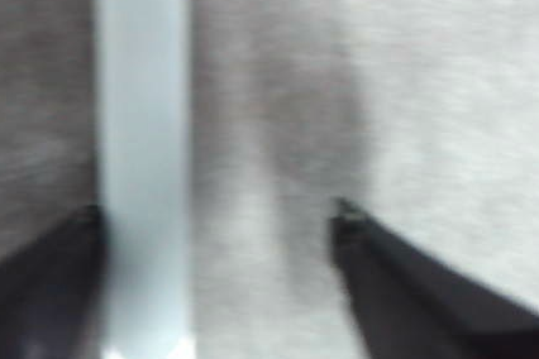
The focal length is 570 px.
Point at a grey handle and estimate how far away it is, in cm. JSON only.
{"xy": [139, 90], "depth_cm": 11.8}
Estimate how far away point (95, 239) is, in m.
0.117
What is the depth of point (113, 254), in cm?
12.0
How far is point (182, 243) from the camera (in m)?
0.122
